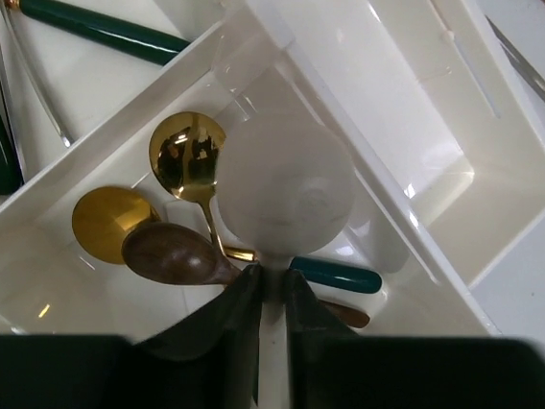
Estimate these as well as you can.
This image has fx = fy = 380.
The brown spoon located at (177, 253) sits 62 millimetres from the gripper's fingertips.
